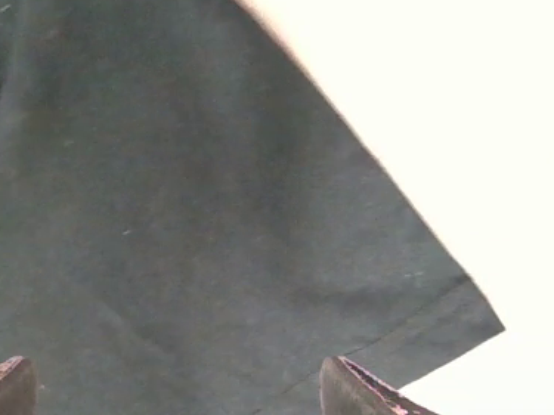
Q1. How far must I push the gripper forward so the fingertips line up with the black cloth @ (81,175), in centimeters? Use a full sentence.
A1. Along where the gripper points, the separation between its tips and the black cloth @ (81,175) is 7.2 cm.

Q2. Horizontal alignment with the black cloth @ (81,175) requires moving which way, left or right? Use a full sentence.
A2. From the hand's current position, the black cloth @ (81,175) is to the left.

